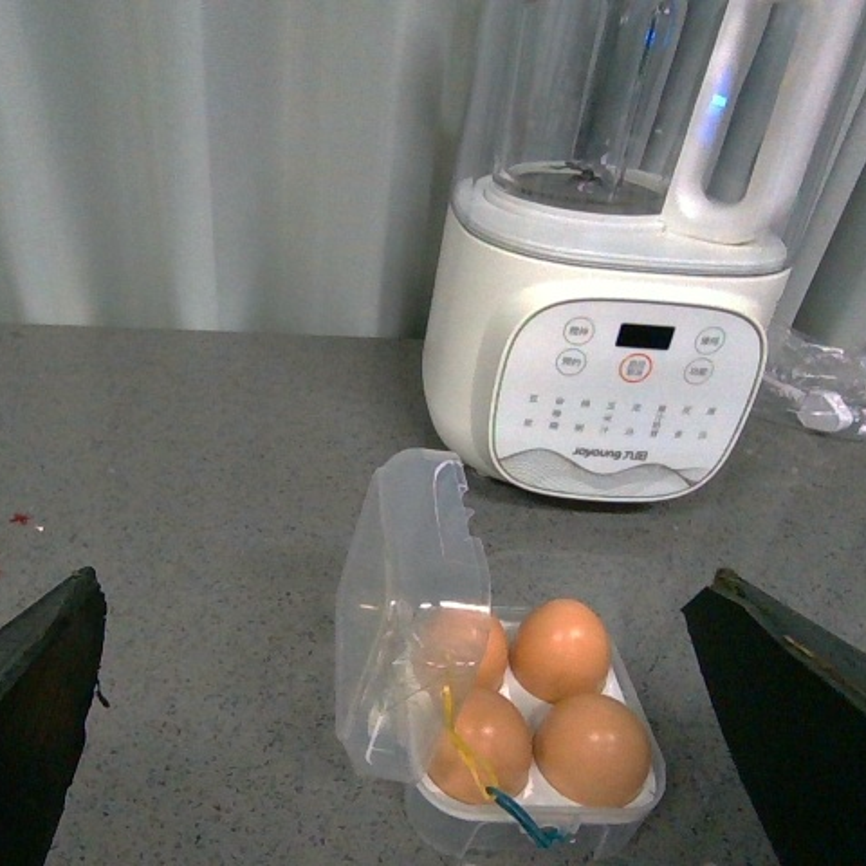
Q: What is the distance between the camera and the box? Measure in centimetres.
A: 23
Q: Determine the physical width of the egg @ (592, 744). Measure in centimetres.
A: 4
Q: Depth estimate for the egg @ (592, 744), please. Measure in centimetres.
A: 28
